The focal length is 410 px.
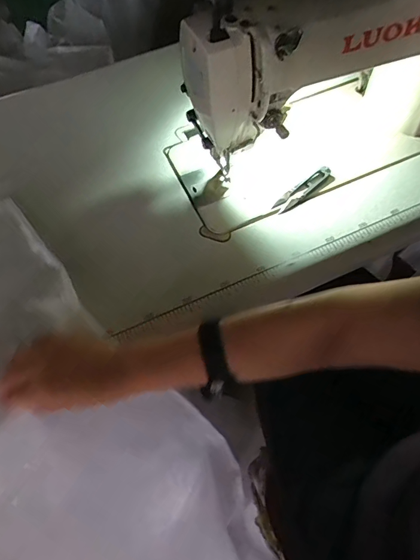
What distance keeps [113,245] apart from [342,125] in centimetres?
57.7

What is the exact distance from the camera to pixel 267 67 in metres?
0.379

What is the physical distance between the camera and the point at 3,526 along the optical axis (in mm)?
500

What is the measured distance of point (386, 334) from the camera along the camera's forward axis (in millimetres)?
341

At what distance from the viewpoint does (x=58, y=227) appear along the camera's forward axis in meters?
0.570

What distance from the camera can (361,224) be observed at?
55.0 cm

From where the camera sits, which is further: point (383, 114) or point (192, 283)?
point (383, 114)

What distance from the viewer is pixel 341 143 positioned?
934 mm

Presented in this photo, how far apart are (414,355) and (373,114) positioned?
2.017 feet

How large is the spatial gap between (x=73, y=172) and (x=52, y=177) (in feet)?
0.139

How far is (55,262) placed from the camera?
527mm

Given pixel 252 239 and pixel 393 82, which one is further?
pixel 393 82

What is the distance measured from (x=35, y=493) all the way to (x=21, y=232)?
1.095 feet

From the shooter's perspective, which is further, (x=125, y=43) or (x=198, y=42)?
(x=125, y=43)

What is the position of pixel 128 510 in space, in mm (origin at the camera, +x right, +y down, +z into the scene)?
(-118, 335, 594)

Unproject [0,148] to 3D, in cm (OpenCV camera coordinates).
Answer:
(-38.1, -23.9, 74.3)

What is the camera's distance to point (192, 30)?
1.275ft

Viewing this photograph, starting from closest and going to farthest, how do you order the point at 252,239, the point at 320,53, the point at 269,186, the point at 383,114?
the point at 320,53
the point at 252,239
the point at 383,114
the point at 269,186

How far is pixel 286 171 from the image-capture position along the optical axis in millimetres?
1104

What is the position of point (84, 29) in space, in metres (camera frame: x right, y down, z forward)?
(-0.460, -0.916, 1.487)

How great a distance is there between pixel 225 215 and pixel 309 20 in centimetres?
25.3

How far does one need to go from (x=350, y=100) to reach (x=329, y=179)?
25.4 centimetres

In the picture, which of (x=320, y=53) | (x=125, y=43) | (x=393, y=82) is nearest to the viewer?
(x=320, y=53)
